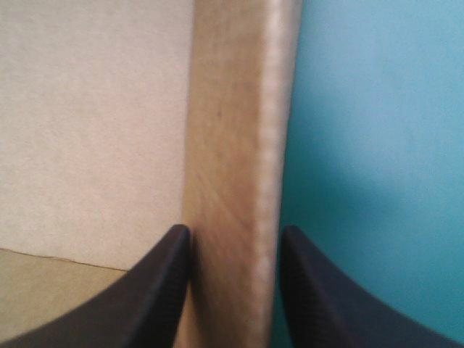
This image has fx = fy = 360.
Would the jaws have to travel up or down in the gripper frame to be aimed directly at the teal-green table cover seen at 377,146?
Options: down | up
up
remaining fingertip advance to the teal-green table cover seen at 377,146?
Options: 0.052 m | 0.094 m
0.052 m
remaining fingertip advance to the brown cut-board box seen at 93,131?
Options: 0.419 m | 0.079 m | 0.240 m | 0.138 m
0.079 m
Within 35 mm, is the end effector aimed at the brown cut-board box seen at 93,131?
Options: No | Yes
No
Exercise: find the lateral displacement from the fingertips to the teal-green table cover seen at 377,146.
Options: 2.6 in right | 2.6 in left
2.6 in right
